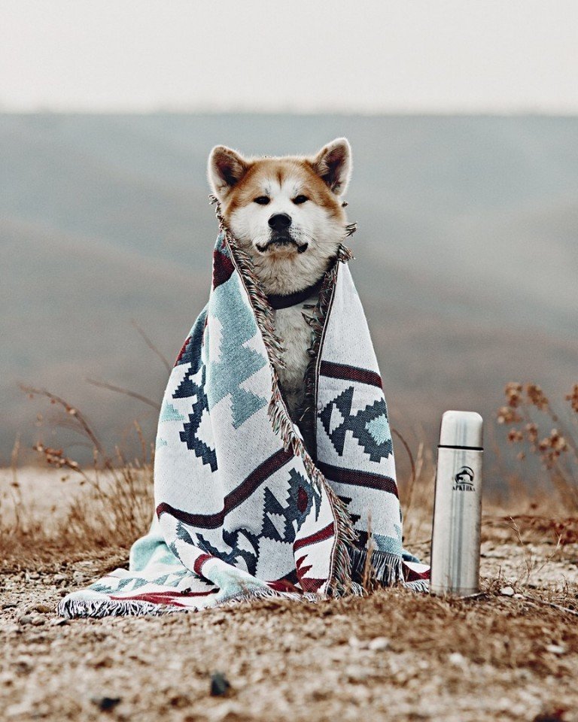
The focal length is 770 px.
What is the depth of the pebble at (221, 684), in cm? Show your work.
Edges: (220, 672), (220, 697)
True span ≈ 6.6 cm
Span in pixels = 697 - 672 = 25 px
Depth = focal length × true span / span in pixels = 770 × 6.6 / 25 = 203.3 cm
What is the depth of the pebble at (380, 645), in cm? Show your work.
Edges: (368, 645), (389, 643)
True span ≈ 6.5 cm
Span in pixels = √((389 - 368)² + (645 - 643)²) = 21 px
Depth = focal length × true span / span in pixels = 770 × 6.5 / 21 = 238.3 cm
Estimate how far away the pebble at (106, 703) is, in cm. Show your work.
Edges: (91, 700), (121, 700)
True span ≈ 8.0 cm
Span in pixels = 121 - 91 = 30 px
Depth = focal length × true span / span in pixels = 770 × 8.0 / 30 = 205.3 cm
